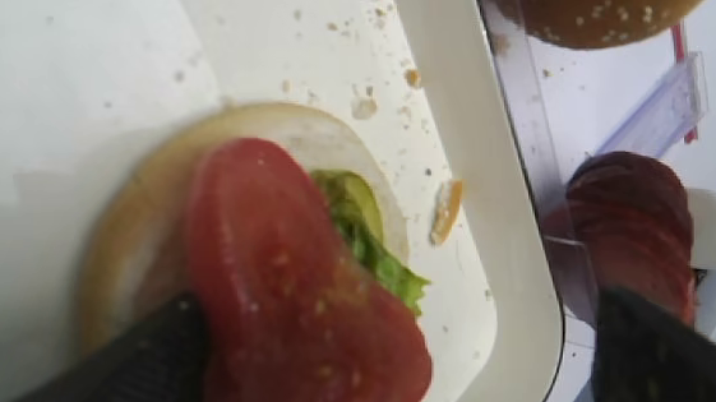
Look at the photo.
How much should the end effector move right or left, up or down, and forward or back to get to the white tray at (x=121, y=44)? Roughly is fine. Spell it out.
six centimetres left, five centimetres up, four centimetres forward
